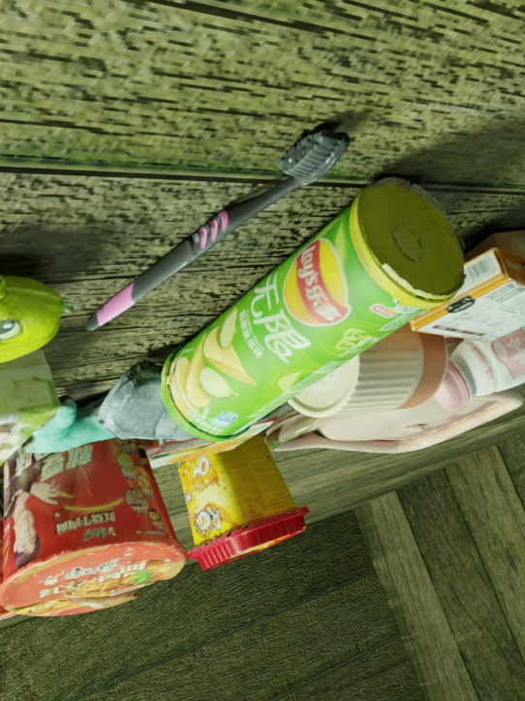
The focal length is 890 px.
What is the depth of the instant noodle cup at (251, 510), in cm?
98.0
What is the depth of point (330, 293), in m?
0.48
